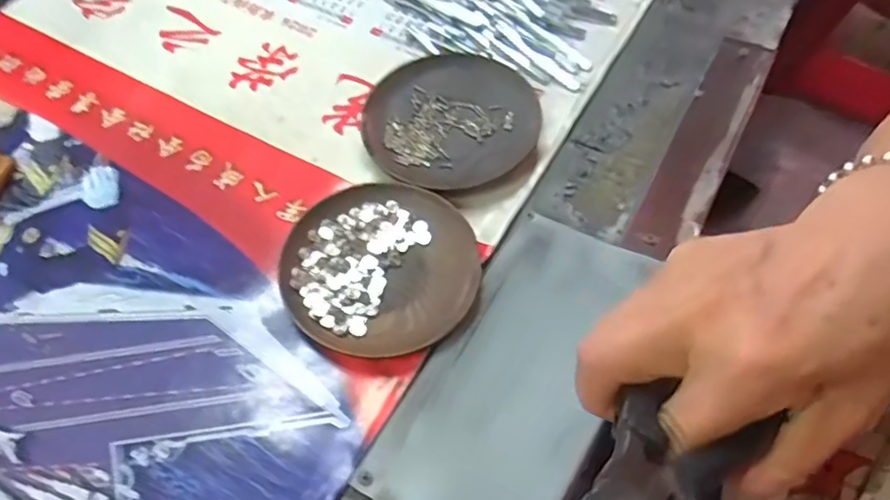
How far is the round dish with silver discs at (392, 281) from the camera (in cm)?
35.9
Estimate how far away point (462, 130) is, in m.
0.40
